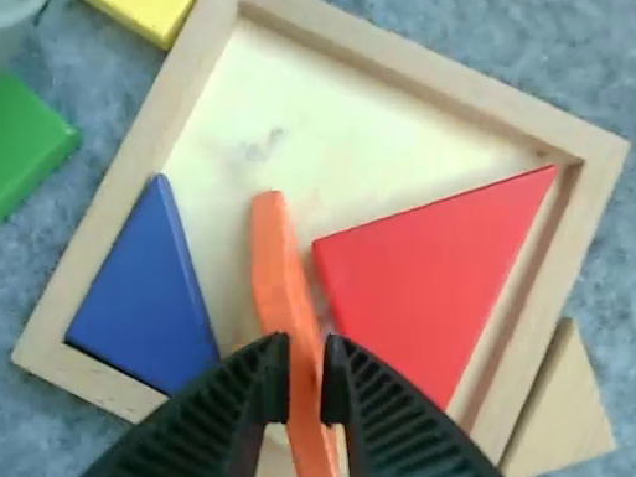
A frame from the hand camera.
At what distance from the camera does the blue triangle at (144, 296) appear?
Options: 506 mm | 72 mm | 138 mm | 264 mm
138 mm
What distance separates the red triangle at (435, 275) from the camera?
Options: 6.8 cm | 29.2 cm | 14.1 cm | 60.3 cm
14.1 cm
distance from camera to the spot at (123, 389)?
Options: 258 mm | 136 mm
136 mm
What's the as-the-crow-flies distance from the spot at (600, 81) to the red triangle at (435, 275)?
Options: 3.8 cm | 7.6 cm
7.6 cm
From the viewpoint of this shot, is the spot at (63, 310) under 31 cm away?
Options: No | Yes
Yes
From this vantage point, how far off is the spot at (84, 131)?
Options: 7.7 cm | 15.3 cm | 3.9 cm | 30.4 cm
15.3 cm
